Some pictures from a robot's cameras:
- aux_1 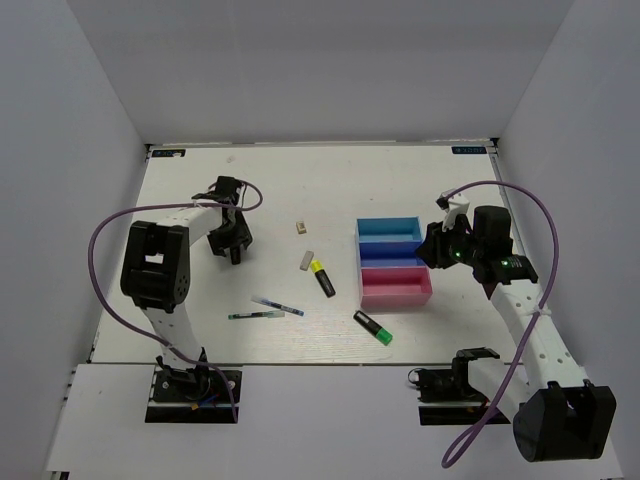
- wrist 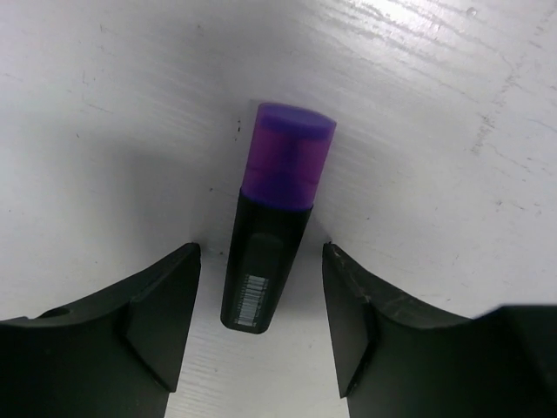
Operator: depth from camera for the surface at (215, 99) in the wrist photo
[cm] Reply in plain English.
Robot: Looking through the camera, the surface at (215, 99) in the wrist photo is about 11.6 cm away.
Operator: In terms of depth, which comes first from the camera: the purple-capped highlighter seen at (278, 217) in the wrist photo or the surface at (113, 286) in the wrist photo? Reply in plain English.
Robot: Of the purple-capped highlighter seen at (278, 217) in the wrist photo and the surface at (113, 286) in the wrist photo, the shallower in depth is the surface at (113, 286) in the wrist photo.
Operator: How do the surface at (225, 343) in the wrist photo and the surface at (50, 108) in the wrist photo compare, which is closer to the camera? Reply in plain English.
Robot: Between the surface at (225, 343) in the wrist photo and the surface at (50, 108) in the wrist photo, the one more in the foreground is the surface at (50, 108) in the wrist photo.
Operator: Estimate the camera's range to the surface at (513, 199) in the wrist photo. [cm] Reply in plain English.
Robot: From where the picture was taken, the surface at (513, 199) in the wrist photo is about 13.4 cm away.
